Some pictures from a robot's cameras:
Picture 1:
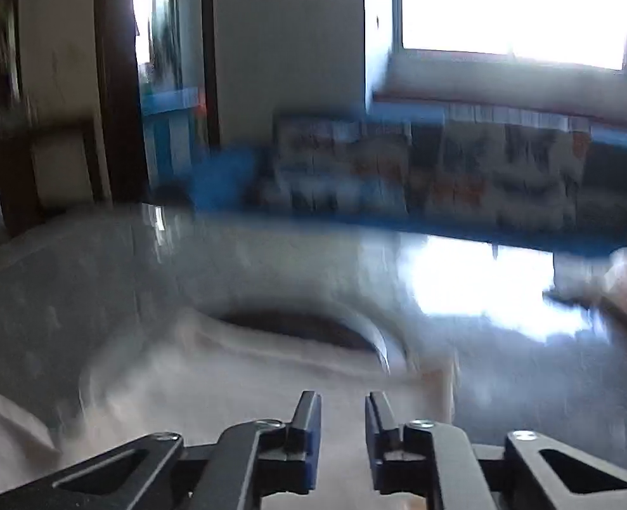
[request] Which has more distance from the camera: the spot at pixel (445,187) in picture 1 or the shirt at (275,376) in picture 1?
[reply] spot at pixel (445,187) in picture 1
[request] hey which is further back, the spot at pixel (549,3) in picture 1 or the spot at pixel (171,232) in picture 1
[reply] spot at pixel (549,3) in picture 1
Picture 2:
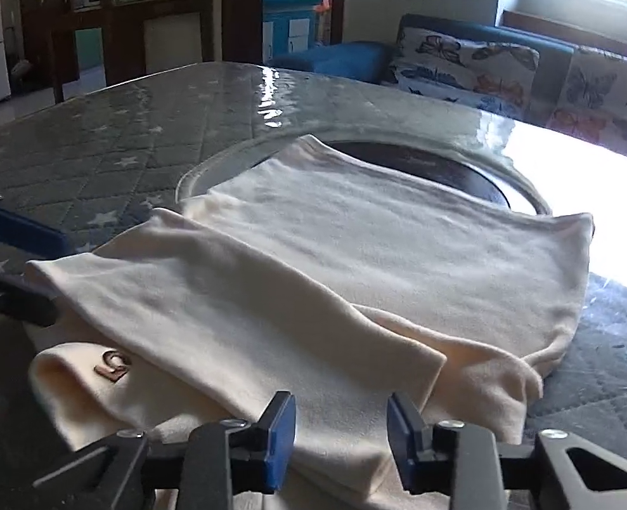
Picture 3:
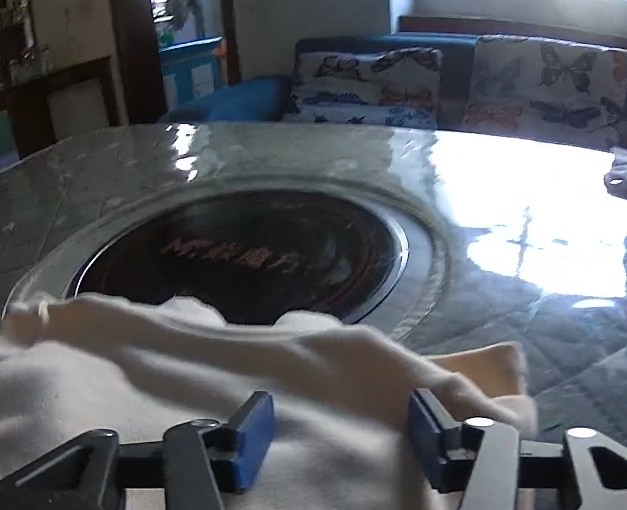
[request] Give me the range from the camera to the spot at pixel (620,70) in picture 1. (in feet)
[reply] 6.7
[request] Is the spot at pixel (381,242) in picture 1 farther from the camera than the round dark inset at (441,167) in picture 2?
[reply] Yes
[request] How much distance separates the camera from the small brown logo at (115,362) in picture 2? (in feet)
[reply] 0.6
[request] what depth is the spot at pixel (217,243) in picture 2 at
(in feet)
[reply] 0.9
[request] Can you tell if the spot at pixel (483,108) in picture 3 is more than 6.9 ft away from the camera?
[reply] No
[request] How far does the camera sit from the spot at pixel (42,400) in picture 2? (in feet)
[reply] 0.5
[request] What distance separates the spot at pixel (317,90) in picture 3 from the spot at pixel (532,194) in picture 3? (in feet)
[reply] 5.3
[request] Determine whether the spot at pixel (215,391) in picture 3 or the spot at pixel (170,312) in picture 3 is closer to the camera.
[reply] spot at pixel (215,391) in picture 3
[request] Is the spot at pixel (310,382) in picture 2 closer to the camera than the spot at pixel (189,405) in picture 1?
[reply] Yes
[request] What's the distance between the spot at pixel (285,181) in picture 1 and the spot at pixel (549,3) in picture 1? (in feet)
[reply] 6.2
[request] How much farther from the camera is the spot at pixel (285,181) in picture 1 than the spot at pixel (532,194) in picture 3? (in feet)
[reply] 5.2
